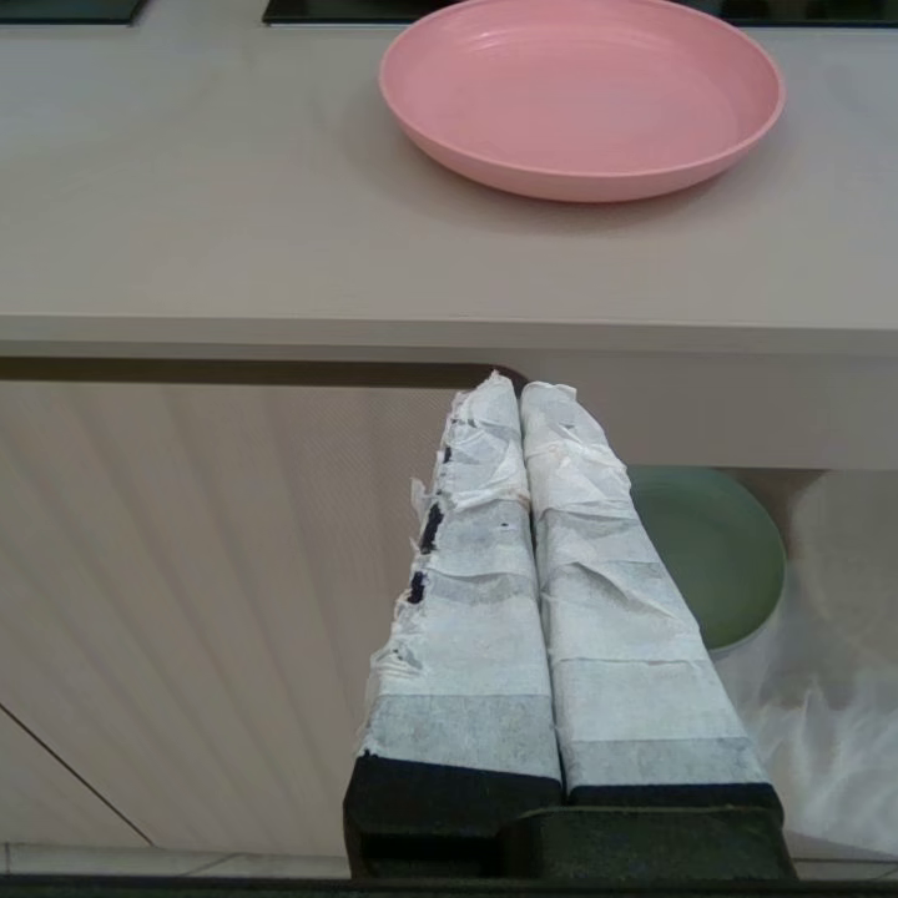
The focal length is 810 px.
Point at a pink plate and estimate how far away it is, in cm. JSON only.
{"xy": [590, 101], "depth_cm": 41.5}
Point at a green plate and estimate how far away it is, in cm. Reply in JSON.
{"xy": [706, 521], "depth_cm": 74.3}
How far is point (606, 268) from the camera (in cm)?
32.9
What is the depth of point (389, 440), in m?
0.355
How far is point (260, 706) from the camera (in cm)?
58.6
